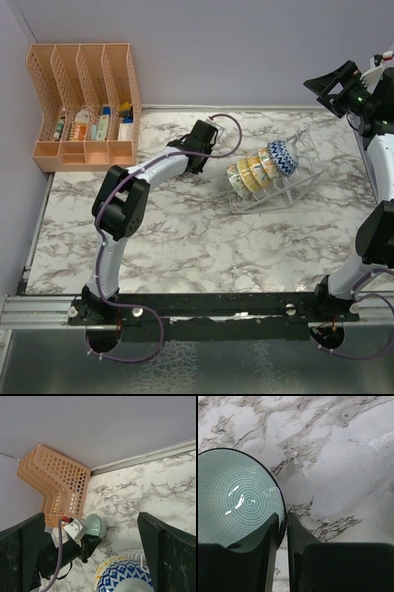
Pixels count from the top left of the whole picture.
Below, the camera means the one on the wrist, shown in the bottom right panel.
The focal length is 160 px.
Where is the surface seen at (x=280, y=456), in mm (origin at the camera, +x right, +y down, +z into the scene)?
(-18, -43, 182)

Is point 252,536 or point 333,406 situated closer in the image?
point 252,536

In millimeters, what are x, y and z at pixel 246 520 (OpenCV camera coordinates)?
(-61, 32, 193)

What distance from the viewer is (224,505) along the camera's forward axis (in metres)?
0.188

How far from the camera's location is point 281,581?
21.2 cm

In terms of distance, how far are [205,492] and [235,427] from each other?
0.083 metres

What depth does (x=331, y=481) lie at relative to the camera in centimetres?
17.5

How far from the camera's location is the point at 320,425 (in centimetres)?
16.7

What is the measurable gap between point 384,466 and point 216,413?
0.198 metres

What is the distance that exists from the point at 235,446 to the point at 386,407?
6.45 inches

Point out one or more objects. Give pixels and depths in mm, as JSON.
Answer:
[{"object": "plain pale teal bowl", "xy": [228, 498], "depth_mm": 188}]

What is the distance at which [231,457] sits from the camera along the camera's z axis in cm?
15.5

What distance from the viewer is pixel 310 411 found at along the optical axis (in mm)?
167

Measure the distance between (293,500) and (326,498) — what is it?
3.8 cm

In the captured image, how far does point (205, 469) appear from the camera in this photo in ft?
0.529

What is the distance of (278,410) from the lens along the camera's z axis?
0.569 feet

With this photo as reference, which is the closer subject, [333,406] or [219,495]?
[333,406]

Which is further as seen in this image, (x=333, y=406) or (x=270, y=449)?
(x=270, y=449)
